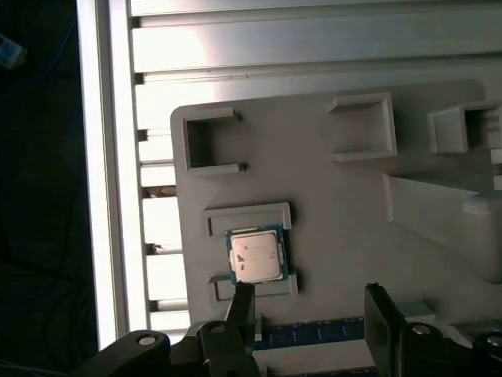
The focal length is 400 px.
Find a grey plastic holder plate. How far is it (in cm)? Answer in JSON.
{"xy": [346, 246], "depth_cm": 27.1}
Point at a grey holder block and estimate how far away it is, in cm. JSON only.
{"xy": [461, 127], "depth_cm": 23.3}
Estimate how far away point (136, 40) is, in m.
0.275
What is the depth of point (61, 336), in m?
1.084
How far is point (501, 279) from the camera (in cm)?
13.3
